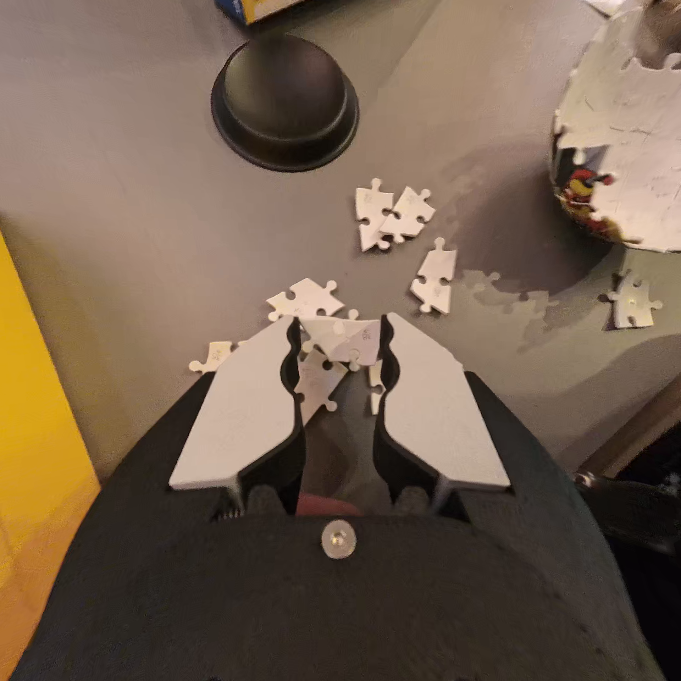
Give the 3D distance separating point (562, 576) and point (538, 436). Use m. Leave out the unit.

0.139

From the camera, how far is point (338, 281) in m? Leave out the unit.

0.167

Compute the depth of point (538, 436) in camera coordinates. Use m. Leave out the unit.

0.163

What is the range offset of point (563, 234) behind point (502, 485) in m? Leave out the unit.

0.125

